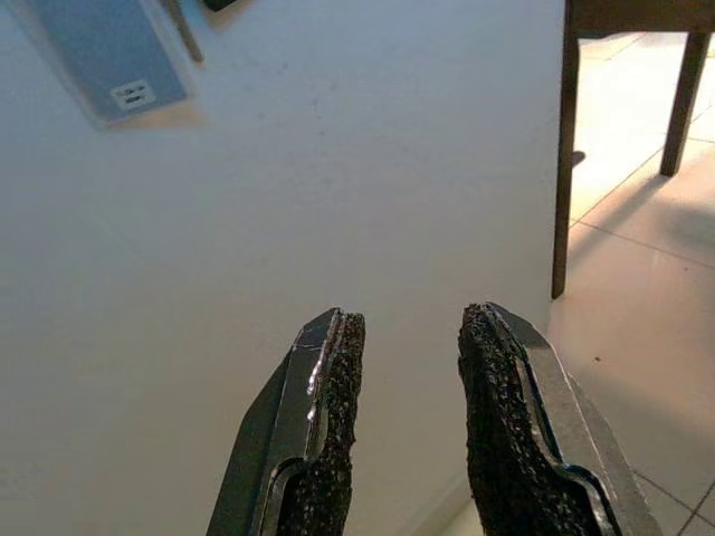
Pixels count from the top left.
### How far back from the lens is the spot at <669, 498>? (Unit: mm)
775 millimetres

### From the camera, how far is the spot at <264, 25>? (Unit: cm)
28.4 centimetres

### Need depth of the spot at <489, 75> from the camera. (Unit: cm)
43.0 centimetres

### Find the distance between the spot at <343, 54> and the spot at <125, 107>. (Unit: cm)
15.3 centimetres

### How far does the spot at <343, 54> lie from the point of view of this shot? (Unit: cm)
32.7 centimetres

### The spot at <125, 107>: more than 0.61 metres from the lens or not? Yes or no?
No

